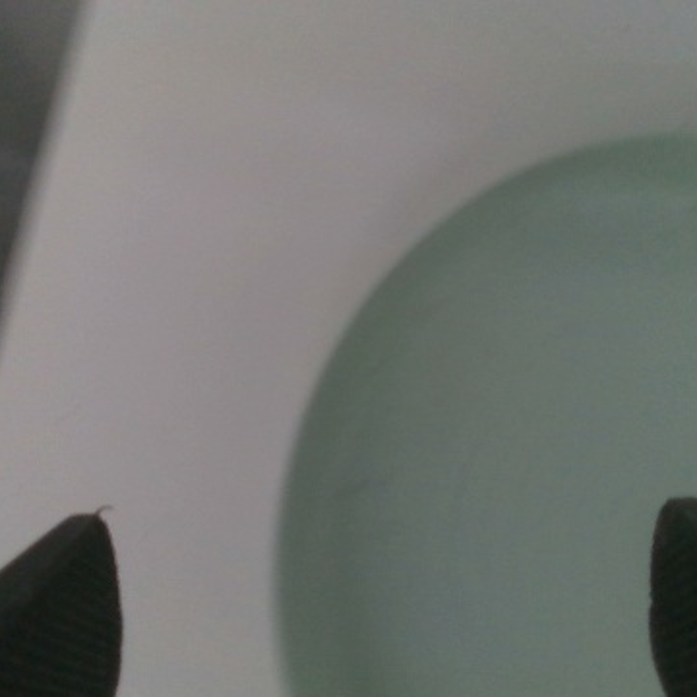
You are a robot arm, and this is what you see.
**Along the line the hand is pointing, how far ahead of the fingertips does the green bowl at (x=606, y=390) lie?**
Around 10.1 centimeters.

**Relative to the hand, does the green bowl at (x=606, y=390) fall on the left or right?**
Right.

